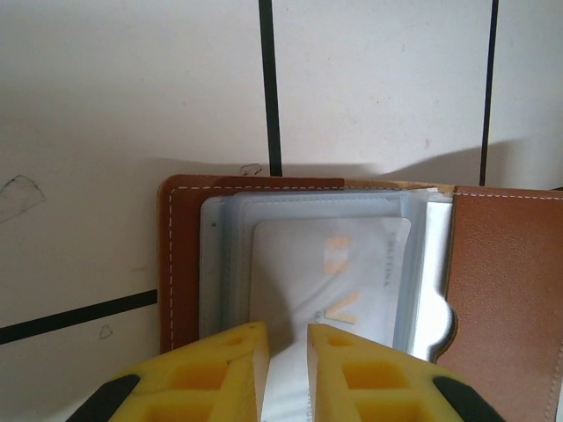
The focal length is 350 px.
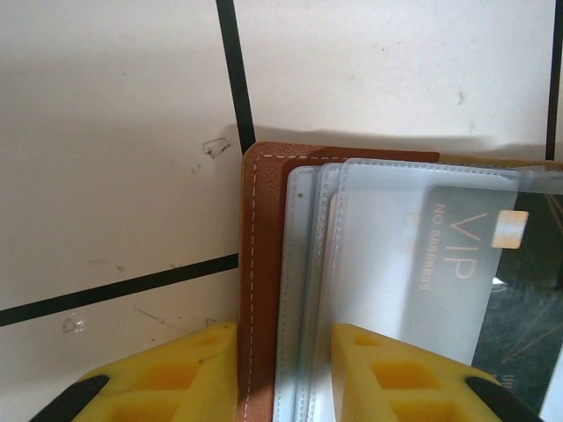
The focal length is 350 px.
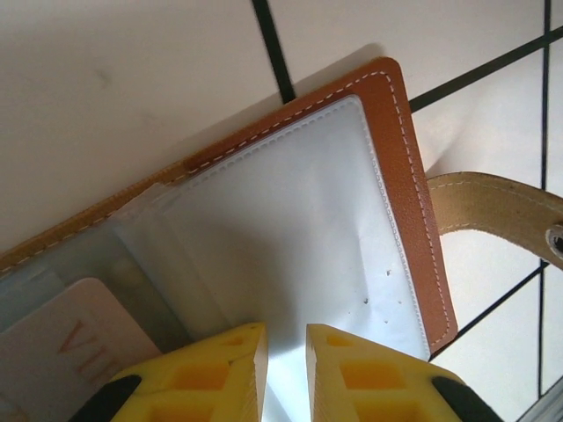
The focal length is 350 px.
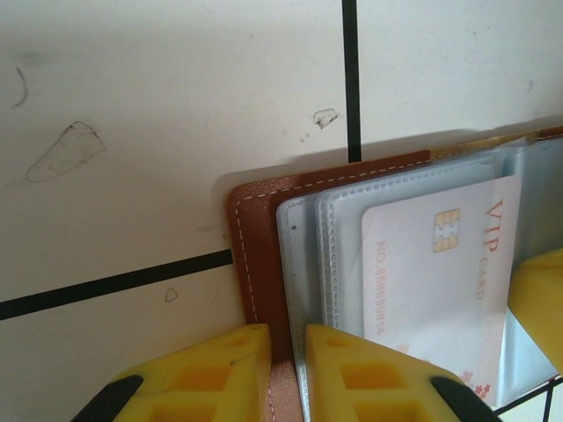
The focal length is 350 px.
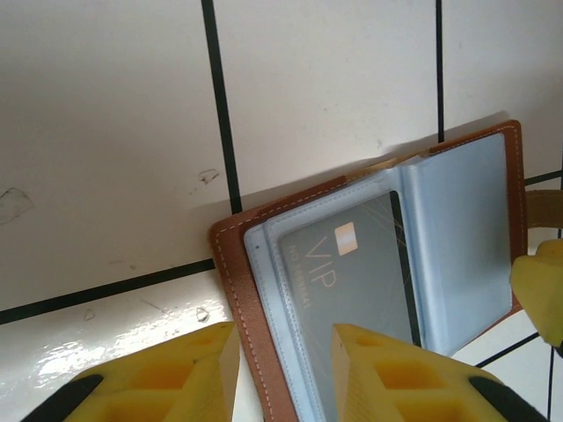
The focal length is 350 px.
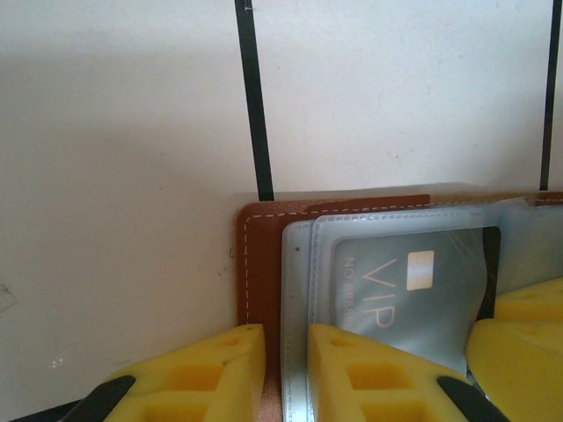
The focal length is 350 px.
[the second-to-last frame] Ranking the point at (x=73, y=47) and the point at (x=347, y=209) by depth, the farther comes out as the point at (x=347, y=209).
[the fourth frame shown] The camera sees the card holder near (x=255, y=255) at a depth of 8.4 cm.
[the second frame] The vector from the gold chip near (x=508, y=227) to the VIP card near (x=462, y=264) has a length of 1.7 cm.
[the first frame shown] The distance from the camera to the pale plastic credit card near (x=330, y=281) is 10.2 cm.
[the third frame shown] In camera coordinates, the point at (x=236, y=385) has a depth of 6.1 cm.
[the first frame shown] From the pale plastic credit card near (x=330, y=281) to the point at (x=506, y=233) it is 6.6 cm.
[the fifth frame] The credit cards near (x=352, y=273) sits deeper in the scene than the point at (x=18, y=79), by 4.3 cm.
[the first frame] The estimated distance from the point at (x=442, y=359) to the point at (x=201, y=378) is 9.6 cm.
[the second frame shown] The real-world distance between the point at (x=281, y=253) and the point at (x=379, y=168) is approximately 3.2 cm.
